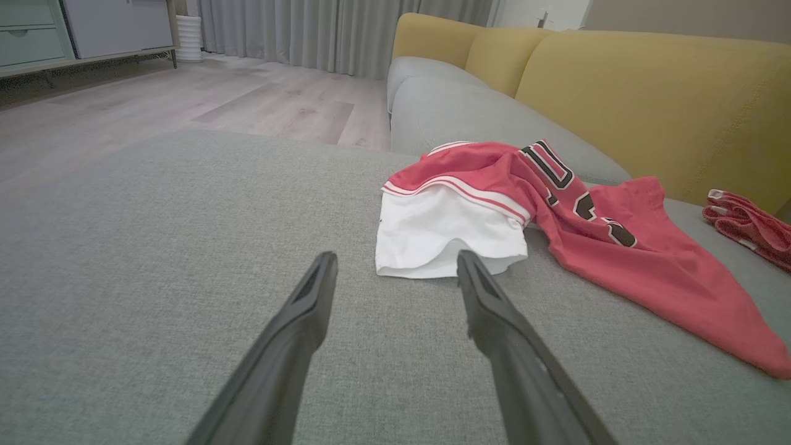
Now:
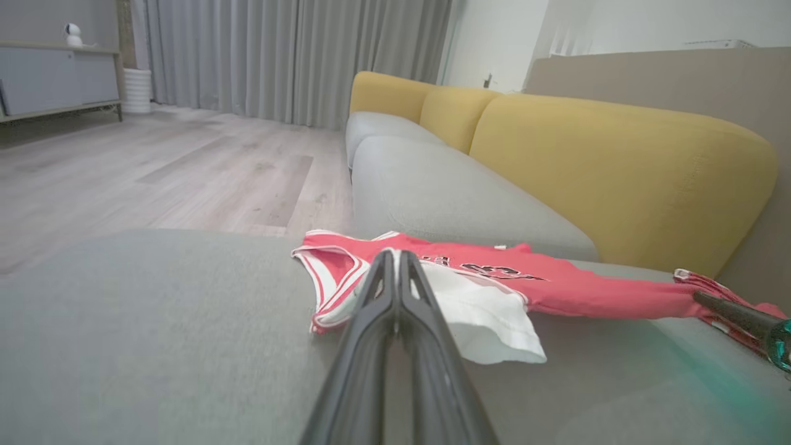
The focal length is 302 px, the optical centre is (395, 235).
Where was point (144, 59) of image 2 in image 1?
[194, 6]
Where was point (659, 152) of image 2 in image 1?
[717, 82]
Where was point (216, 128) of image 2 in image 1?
[262, 76]
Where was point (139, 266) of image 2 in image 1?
[206, 146]
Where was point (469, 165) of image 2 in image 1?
[511, 105]
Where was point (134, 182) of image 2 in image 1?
[190, 121]
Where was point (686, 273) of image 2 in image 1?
[720, 193]
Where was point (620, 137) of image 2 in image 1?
[677, 67]
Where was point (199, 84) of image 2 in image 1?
[245, 32]
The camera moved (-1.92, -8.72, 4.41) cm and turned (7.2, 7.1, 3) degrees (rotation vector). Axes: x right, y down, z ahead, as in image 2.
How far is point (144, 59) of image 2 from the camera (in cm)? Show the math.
Same point in image 1: (194, 6)
Lens distortion: too large to triangulate
Depth by eye ≈ 291.2 cm
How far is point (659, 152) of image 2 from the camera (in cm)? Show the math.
Same point in image 1: (717, 82)
Lens distortion: too large to triangulate
Depth by eye ≈ 66.8 cm
